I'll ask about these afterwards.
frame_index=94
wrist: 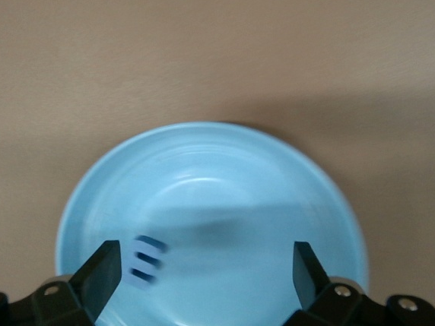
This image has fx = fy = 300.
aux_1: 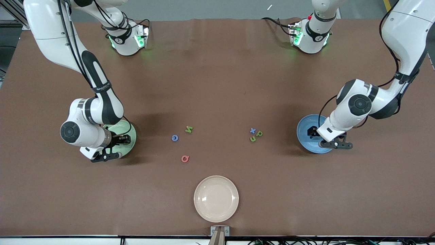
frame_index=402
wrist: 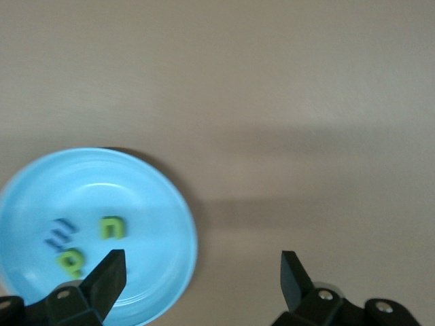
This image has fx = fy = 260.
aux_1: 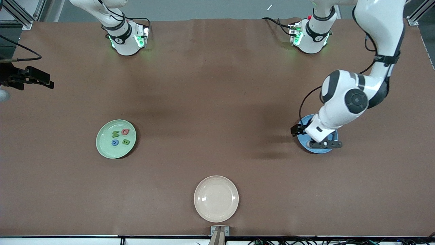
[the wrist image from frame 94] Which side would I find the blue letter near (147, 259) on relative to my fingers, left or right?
Left.
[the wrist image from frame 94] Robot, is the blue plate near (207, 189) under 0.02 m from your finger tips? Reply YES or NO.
NO.
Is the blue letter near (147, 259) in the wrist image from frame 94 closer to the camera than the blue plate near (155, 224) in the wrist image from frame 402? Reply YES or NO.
YES.
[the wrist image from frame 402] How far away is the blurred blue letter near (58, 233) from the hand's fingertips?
About 0.193 m.
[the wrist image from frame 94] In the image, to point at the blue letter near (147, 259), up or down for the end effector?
Down.
